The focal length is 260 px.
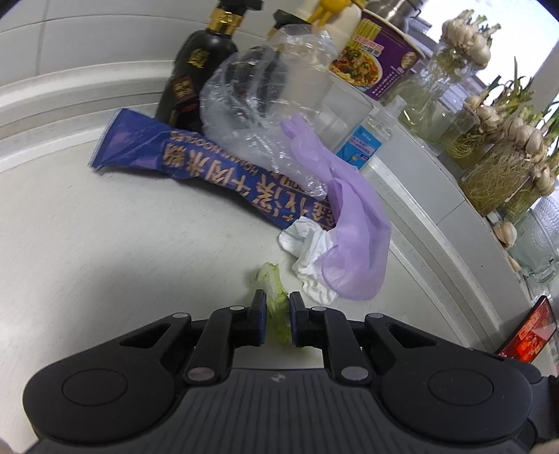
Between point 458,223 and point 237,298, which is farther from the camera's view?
point 458,223

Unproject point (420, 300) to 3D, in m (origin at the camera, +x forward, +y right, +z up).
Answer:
(0.259, 0.163, -0.074)

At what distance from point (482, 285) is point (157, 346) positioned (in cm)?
33.9

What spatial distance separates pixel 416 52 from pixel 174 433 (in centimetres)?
37.5

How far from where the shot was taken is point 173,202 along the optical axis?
176 millimetres

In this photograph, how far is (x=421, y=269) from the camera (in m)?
0.279

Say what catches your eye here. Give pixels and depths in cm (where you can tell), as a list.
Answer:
- crumpled tissue (307,251): 17.3 cm
- white counter (105,262): 12.6 cm
- cabbage leaf (276,300)
- black bottle (196,70): 16.2 cm

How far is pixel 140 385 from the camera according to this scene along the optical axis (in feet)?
0.161

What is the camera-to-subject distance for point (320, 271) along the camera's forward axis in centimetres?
17.5

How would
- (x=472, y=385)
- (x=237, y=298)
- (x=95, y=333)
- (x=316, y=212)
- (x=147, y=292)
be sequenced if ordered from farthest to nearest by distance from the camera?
(x=316, y=212) → (x=237, y=298) → (x=147, y=292) → (x=95, y=333) → (x=472, y=385)

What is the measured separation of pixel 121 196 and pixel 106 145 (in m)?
0.041

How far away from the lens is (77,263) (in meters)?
0.115

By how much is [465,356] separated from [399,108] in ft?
0.803

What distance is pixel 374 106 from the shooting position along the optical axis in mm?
242

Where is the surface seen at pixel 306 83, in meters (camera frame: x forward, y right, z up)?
(0.191, 0.023, 0.130)

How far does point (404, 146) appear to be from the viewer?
259mm

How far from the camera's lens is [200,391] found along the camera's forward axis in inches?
2.02

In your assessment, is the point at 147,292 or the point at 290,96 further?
the point at 290,96
